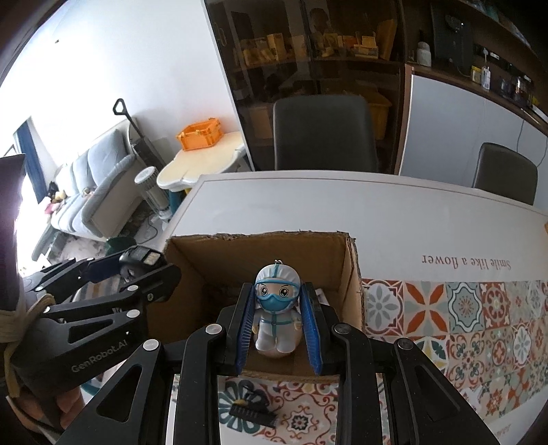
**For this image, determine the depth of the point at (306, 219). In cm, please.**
44.6

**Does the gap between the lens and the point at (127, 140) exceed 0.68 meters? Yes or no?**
Yes.

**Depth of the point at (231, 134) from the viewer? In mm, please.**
1407

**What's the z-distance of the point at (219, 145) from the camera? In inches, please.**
52.1

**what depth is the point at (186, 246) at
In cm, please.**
26.9

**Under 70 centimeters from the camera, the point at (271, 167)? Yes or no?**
No.

